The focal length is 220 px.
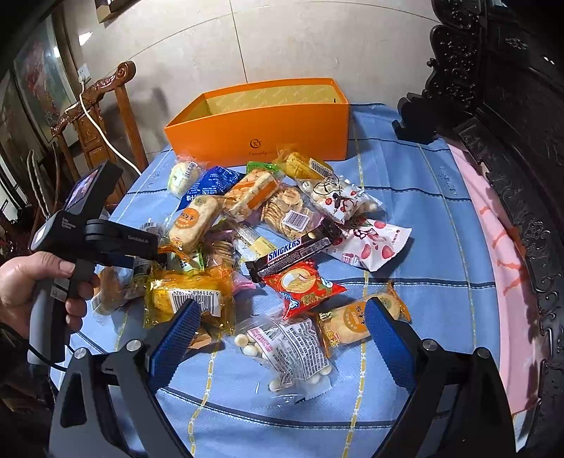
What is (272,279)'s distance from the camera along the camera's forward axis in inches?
9.37

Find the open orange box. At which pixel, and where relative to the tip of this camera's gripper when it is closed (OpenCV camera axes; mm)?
(261, 120), offset (-38, -232, 188)

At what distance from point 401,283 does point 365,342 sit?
84 millimetres

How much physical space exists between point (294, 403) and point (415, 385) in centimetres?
16.4

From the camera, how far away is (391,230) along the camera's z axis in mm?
256

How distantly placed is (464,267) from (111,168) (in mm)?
456

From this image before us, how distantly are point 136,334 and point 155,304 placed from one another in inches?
4.08

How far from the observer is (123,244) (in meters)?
0.172

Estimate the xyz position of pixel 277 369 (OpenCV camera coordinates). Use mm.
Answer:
(-5, 108, 160)

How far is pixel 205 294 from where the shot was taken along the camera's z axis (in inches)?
7.25

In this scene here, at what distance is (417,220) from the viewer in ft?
0.915

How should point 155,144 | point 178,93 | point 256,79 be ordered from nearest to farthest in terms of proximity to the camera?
point 256,79 → point 178,93 → point 155,144

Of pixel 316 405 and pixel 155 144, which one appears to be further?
pixel 155 144

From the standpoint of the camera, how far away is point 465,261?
228mm

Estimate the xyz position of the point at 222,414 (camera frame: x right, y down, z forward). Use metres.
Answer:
(-0.064, 0.181, 0.166)

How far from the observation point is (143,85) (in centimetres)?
45.5

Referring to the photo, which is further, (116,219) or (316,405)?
(116,219)

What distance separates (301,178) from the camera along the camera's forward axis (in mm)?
287
